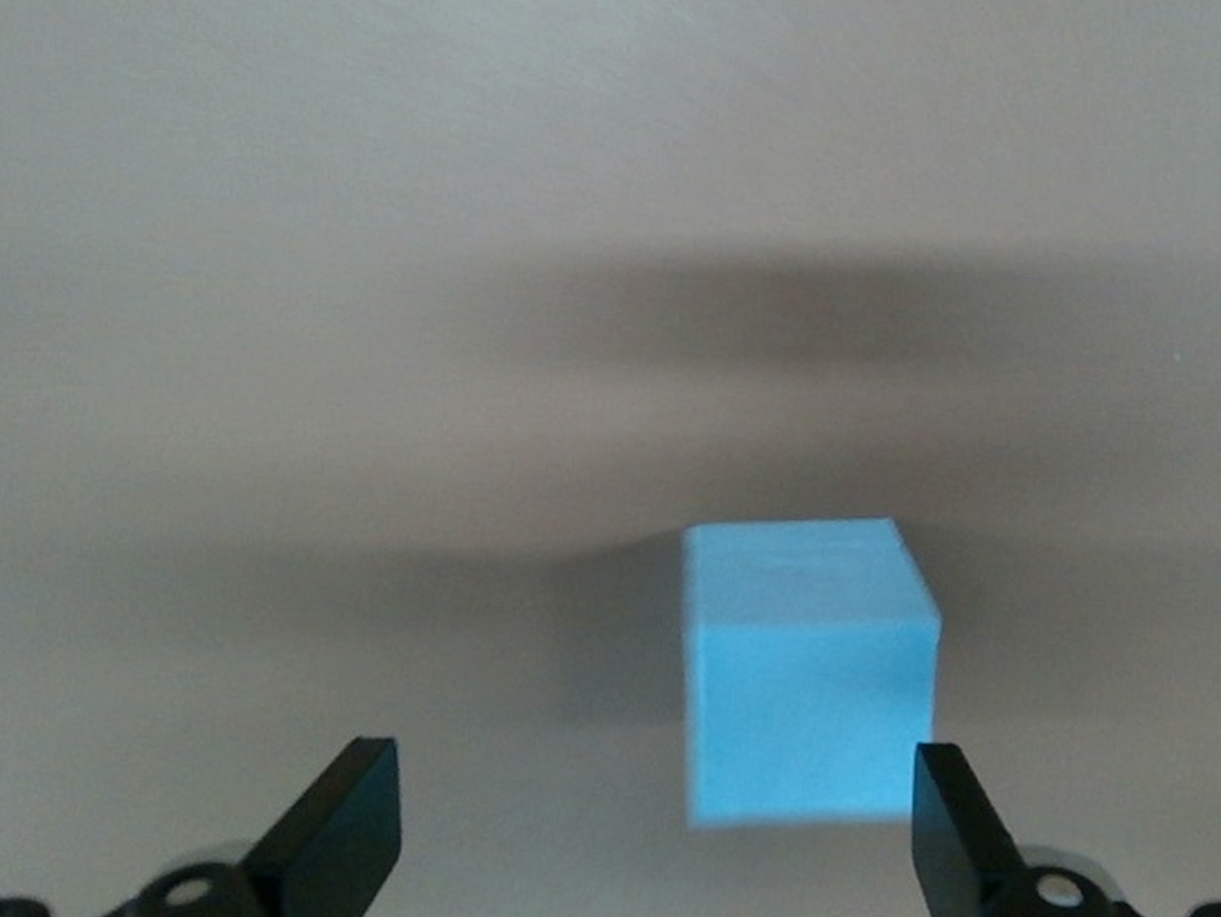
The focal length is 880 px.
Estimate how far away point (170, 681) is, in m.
0.268
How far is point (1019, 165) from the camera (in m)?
0.229
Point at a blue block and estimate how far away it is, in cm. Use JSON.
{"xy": [809, 627], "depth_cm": 19.7}
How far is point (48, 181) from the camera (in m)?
0.220
